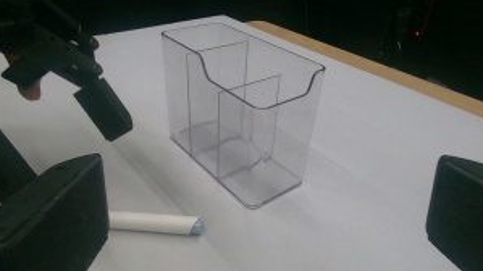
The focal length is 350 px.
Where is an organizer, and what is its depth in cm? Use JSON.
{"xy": [228, 128], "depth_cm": 24.7}
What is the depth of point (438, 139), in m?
0.364
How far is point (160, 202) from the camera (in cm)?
26.9
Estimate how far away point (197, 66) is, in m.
0.252
